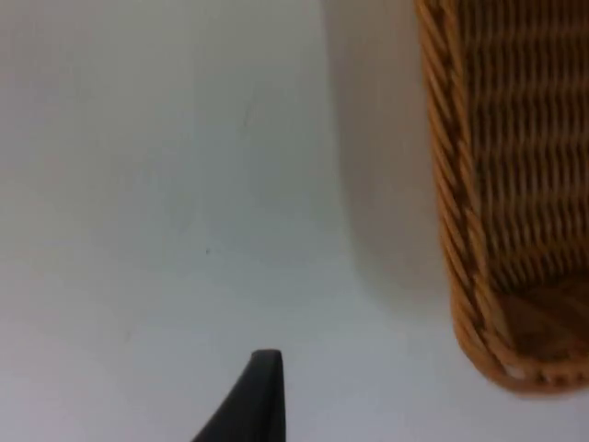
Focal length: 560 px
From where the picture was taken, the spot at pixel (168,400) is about 25.0cm away.
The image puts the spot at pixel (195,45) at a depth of 26.0cm.
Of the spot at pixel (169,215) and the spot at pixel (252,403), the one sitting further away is the spot at pixel (169,215).
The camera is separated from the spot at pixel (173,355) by 25.1cm.
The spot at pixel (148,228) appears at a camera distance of 25.1cm.
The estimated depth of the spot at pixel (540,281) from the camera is 27.6cm.
